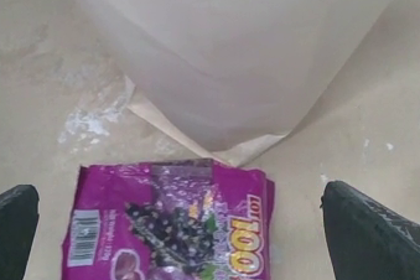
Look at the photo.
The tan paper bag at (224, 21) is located 6 in from the end effector's fingertips.
